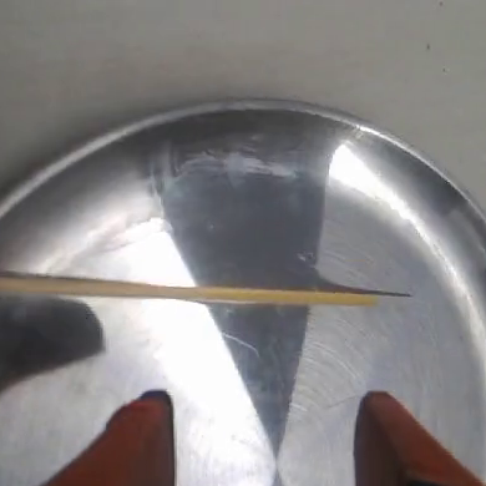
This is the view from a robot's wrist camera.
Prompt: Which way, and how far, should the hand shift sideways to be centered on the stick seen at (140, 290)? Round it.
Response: left 0.04 m

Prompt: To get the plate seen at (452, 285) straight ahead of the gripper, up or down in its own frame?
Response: down

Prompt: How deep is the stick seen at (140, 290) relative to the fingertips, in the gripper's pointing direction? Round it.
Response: 0.08 m

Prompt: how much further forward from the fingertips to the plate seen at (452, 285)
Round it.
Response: 0.13 m

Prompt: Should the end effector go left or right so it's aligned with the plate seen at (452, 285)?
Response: right

